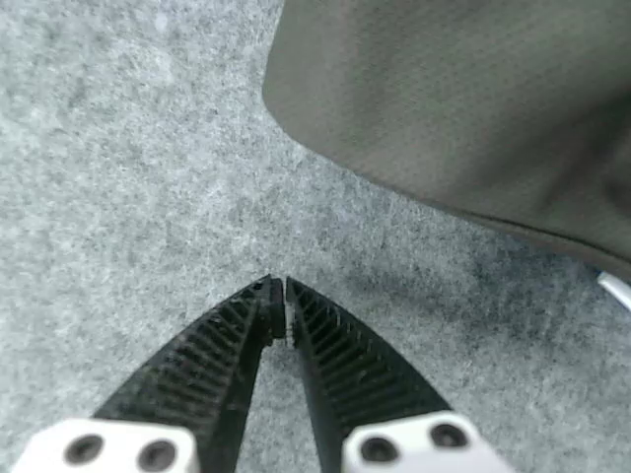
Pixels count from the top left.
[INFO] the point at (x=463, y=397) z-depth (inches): 5.6
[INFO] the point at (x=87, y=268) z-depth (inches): 5.2
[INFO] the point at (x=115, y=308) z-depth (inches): 5.2
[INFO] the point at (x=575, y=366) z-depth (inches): 5.8
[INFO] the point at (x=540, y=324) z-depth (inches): 5.8
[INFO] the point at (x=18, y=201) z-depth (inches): 5.1
